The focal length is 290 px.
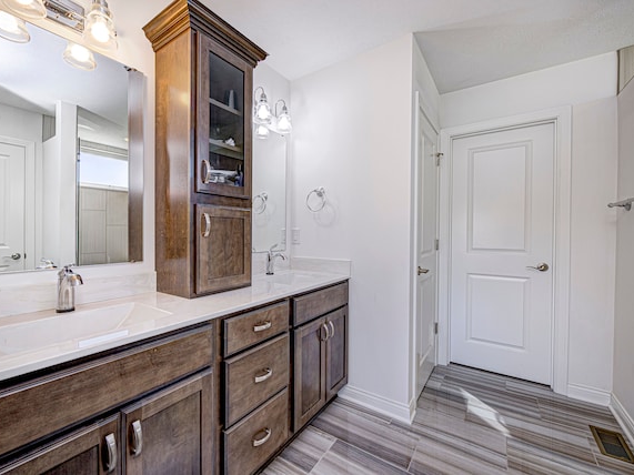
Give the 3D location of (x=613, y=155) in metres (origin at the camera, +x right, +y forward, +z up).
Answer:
(2.01, 2.10, 0.56)

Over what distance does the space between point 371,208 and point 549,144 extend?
153 cm

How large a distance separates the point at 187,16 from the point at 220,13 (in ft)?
1.44

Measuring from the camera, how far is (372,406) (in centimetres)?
200

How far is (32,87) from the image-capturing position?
1.13 meters

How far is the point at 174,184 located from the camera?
1.43m

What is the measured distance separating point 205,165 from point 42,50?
2.51ft

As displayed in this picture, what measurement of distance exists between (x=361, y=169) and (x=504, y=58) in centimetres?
131

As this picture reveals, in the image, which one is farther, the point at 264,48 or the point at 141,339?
the point at 264,48

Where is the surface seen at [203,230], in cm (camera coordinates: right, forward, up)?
(-56, 142, 4)

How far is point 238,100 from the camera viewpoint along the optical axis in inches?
64.7

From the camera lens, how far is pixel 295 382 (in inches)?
62.1

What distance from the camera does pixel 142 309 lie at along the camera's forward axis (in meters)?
1.23

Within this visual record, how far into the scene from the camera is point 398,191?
1930 millimetres

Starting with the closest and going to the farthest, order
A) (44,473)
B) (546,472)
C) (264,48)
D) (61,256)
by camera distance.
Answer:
(44,473), (61,256), (546,472), (264,48)

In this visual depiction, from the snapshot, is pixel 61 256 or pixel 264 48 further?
pixel 264 48

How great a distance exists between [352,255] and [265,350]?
0.97 metres

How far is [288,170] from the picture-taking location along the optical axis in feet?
7.79

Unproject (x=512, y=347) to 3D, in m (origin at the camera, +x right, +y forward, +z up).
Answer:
(1.60, 2.49, -0.90)

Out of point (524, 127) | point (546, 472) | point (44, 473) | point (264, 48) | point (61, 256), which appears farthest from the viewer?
point (524, 127)

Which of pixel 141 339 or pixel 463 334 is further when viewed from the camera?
pixel 463 334

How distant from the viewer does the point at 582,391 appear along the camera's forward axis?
2.18m

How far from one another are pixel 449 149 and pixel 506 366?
6.27 ft
